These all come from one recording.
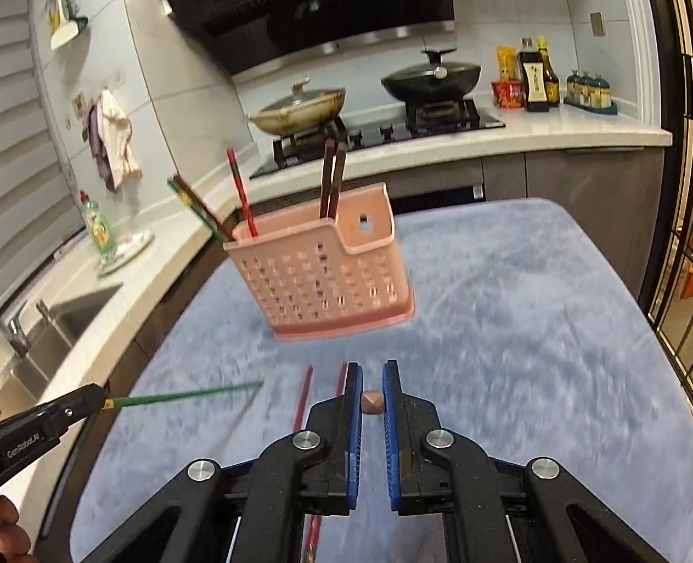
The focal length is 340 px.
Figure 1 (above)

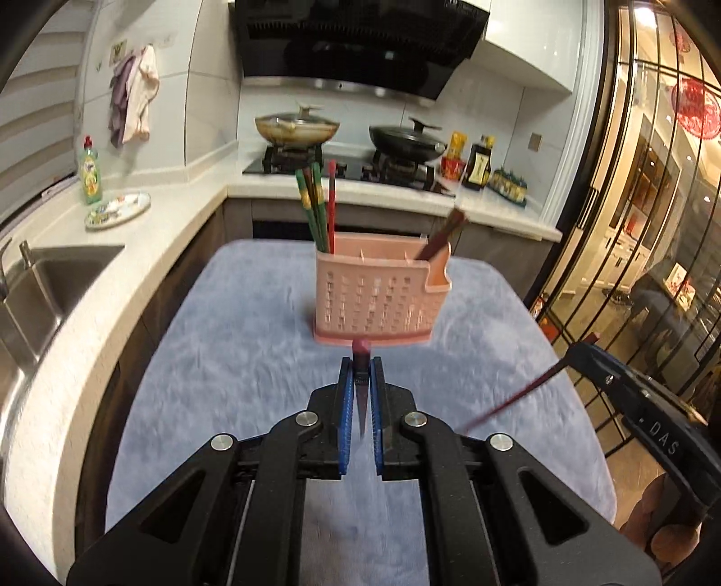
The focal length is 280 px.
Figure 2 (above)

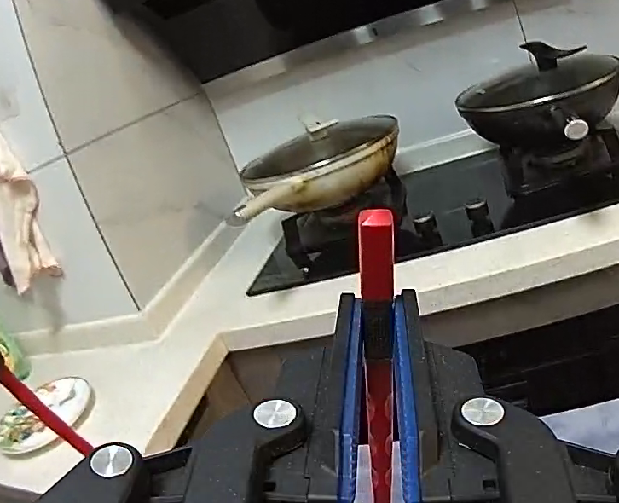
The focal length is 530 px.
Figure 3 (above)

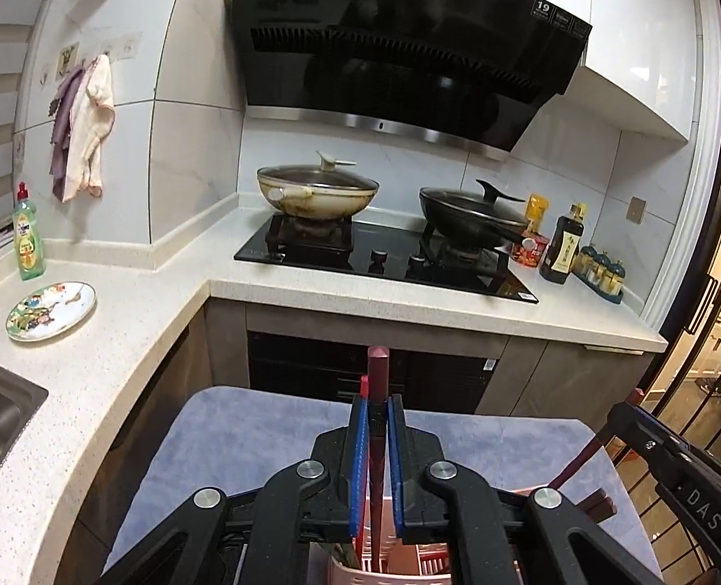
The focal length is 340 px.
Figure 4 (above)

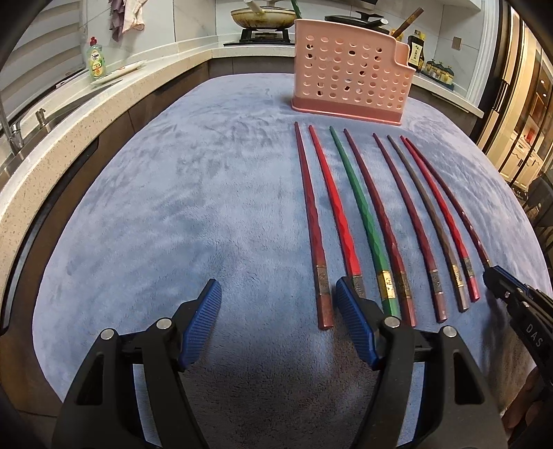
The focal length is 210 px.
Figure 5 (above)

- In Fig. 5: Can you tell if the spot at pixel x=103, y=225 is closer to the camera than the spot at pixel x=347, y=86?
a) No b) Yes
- b) Yes
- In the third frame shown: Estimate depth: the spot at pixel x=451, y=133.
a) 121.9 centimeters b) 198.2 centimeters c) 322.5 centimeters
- a) 121.9 centimeters
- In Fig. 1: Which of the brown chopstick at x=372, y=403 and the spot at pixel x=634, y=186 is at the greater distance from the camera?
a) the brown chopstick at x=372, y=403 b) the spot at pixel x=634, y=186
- b) the spot at pixel x=634, y=186
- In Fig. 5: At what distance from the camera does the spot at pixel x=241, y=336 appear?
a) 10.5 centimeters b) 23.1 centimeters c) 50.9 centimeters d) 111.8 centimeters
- a) 10.5 centimeters
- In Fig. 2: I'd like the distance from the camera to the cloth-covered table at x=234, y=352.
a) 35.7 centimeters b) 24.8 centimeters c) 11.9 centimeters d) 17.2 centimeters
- a) 35.7 centimeters
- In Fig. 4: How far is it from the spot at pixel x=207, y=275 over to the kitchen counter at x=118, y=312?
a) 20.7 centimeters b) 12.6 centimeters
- a) 20.7 centimeters
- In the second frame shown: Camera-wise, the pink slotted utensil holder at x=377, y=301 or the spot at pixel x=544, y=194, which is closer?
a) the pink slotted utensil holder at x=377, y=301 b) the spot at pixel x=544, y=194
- a) the pink slotted utensil holder at x=377, y=301
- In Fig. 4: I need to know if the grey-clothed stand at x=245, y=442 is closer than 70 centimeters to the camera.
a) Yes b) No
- a) Yes
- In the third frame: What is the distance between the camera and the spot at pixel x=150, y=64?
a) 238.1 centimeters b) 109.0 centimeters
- b) 109.0 centimeters
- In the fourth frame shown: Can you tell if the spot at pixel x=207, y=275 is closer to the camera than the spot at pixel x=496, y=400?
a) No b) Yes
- b) Yes
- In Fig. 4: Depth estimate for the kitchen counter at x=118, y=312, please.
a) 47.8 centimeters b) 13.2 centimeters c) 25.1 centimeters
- a) 47.8 centimeters
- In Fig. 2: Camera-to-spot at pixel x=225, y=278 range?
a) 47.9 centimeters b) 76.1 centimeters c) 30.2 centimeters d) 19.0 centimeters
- a) 47.9 centimeters
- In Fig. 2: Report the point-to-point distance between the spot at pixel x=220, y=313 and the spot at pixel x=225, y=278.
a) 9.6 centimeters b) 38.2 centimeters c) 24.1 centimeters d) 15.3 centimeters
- a) 9.6 centimeters
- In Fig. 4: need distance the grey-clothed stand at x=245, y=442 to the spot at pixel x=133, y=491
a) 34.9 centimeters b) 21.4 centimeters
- b) 21.4 centimeters
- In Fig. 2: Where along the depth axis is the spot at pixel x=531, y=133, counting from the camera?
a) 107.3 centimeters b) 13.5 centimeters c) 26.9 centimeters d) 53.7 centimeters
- a) 107.3 centimeters
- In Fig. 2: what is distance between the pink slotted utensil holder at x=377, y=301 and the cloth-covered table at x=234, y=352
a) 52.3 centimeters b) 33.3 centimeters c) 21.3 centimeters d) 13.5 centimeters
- c) 21.3 centimeters
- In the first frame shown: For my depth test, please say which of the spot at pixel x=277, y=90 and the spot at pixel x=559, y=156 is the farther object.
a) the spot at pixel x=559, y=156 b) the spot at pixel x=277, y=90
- b) the spot at pixel x=277, y=90
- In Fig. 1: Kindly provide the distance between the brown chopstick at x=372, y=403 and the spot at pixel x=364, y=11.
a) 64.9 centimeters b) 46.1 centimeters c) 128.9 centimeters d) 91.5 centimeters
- c) 128.9 centimeters
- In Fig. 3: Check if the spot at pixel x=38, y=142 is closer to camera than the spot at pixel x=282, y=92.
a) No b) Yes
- b) Yes
